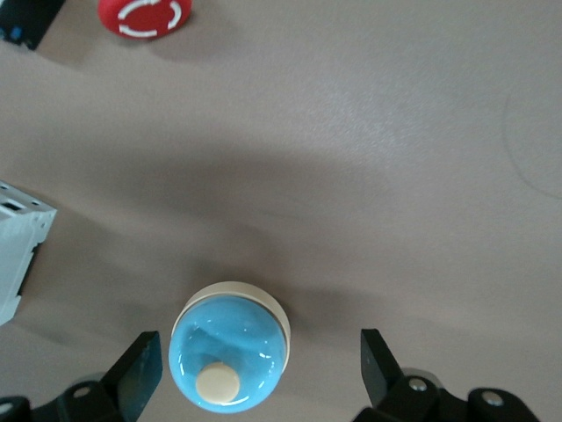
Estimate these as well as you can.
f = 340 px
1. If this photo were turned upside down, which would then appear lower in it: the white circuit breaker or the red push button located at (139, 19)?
the red push button
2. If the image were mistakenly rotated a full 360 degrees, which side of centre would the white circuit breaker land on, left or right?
left
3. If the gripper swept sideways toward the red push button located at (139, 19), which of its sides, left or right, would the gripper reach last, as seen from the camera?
left
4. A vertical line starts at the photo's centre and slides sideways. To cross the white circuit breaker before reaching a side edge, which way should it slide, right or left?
left
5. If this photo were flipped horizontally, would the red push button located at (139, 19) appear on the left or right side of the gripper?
right
